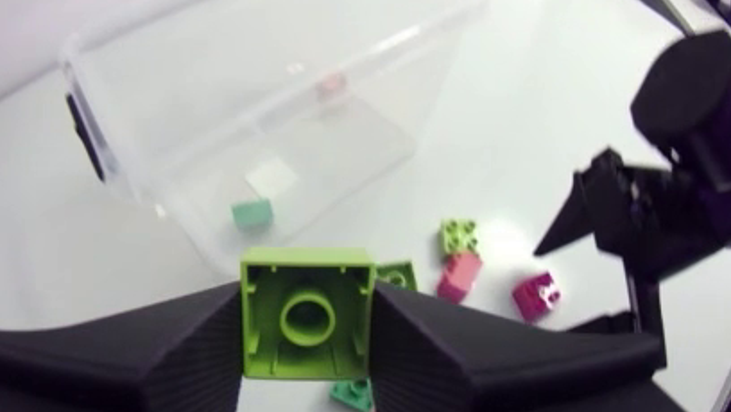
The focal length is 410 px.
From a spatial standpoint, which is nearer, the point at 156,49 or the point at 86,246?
the point at 156,49

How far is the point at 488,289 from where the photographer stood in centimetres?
32.7

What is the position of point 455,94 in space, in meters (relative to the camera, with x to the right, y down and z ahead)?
(0.109, -0.129, 0.457)

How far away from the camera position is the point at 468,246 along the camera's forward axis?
0.33 m

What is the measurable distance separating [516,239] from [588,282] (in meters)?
0.08

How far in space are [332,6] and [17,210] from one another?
422 millimetres

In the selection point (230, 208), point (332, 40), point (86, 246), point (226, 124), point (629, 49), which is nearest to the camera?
point (226, 124)

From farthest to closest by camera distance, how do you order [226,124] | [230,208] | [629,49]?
[629,49], [230,208], [226,124]

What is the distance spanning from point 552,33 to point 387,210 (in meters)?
0.44

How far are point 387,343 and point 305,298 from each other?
25 millimetres

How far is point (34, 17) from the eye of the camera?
40.3 centimetres

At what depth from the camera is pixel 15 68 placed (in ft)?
1.41

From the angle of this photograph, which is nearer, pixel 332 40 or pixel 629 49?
pixel 332 40

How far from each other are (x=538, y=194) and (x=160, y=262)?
0.36 m

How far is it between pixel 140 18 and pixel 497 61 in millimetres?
431

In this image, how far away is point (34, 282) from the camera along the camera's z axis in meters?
0.29

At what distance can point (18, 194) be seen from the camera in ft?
1.14

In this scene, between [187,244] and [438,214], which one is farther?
[438,214]

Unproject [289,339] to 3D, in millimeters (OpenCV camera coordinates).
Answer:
(-18, 32, 93)

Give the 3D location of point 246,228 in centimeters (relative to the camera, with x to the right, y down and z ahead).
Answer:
(-8.3, 1.6, 27.4)

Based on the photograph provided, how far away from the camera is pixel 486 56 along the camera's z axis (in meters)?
0.51

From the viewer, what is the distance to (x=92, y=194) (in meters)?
0.35

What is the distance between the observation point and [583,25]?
0.59m
